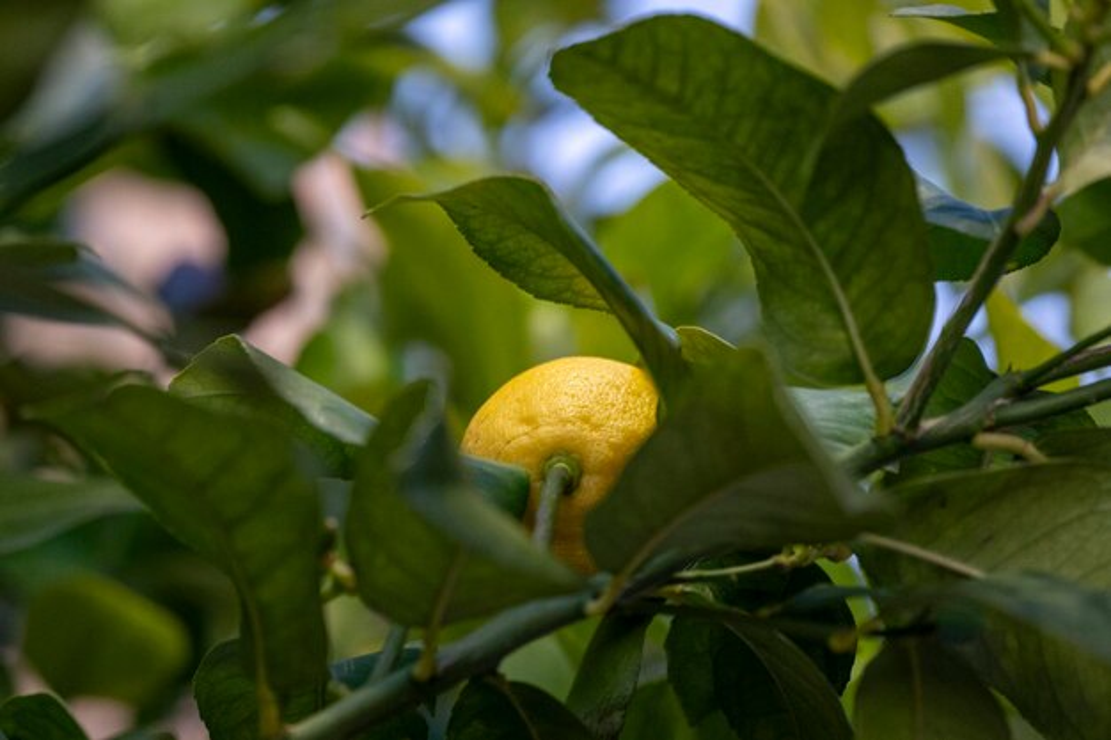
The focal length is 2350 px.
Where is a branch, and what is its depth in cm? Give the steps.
Location: (996, 252)
Opposite edges: (904, 433), (1088, 47)
Size in pixels = sqrt((1088 - 904)**2 + (433 - 47)**2) = 428 px
Real size ~ 11.7 cm
Depth = focal length * real size / size in pixels = 2350 * 11.7 / 428 = 64.2 cm
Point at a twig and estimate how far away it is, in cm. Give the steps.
Location: (921, 554)
Opposite edges: (859, 535), (984, 575)
Size in pixels = sqrt((984 - 859)**2 + (575 - 535)**2) = 131 px
Real size ~ 3.7 cm
Depth = focal length * real size / size in pixels = 2350 * 3.7 / 131 = 66.4 cm
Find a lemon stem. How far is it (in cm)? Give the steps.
Location: (552, 495)
Opposite edges: (538, 545), (567, 455)
Size in pixels = sqrt((567 - 538)**2 + (545 - 455)**2) = 95 px
Real size ~ 2.8 cm
Depth = focal length * real size / size in pixels = 2350 * 2.8 / 95 = 69.3 cm
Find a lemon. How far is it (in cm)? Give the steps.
Location: (567, 428)
Opposite edges: (531, 526), (598, 357)
Size in pixels = sqrt((598 - 531)**2 + (526 - 357)**2) = 182 px
Real size ~ 5.6 cm
Depth = focal length * real size / size in pixels = 2350 * 5.6 / 182 = 72.3 cm
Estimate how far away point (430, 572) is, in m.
0.608
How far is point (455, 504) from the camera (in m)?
0.552
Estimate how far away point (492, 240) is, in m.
0.709
